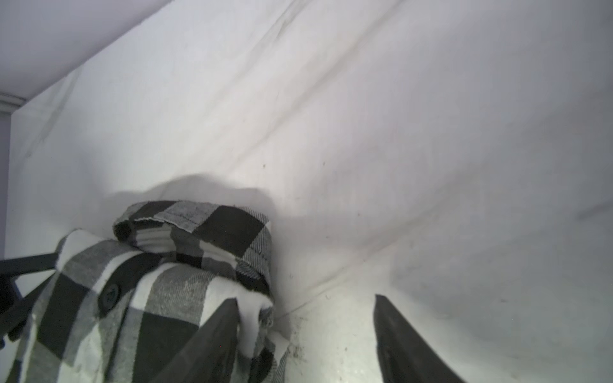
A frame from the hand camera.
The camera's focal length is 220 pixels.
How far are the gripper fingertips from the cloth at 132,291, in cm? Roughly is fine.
Approx. 10 centimeters.
